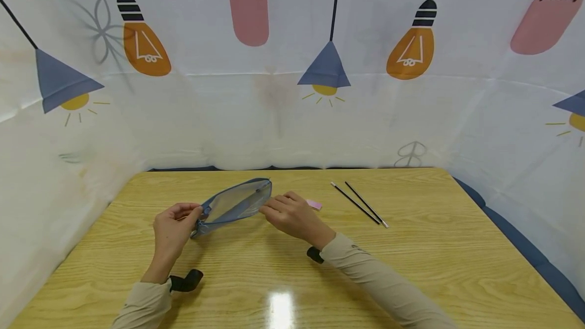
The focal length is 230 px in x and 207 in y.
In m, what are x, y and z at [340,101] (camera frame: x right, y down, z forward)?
(0.127, -0.185, 0.591)

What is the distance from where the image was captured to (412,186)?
671mm

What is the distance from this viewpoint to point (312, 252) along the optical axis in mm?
458

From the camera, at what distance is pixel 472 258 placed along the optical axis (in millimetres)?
482

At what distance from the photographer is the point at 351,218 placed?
0.58 metres

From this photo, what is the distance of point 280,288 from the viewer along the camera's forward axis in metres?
0.44

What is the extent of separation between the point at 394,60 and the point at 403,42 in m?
0.04

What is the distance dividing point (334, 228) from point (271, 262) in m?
0.17

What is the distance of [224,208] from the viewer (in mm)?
597

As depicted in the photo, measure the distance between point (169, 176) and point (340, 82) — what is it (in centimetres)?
58.8

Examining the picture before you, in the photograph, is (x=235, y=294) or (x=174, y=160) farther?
(x=174, y=160)

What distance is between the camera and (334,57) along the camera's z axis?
1.691 feet

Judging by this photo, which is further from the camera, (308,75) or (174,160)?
(174,160)

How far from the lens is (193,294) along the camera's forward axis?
1.424 ft

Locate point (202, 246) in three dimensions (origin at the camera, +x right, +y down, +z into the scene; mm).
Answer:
(-205, 208, 515)

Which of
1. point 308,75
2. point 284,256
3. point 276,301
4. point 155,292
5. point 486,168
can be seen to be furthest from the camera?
point 486,168

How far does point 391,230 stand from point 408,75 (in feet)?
1.39

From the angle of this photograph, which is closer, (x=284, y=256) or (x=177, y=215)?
(x=177, y=215)

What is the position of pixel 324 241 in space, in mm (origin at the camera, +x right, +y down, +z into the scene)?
(57, 153, 404)

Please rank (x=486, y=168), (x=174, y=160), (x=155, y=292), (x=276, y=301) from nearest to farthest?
(x=155, y=292), (x=276, y=301), (x=486, y=168), (x=174, y=160)

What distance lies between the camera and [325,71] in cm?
54.2

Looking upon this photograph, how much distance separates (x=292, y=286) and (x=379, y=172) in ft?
1.54

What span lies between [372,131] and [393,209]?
0.839 ft
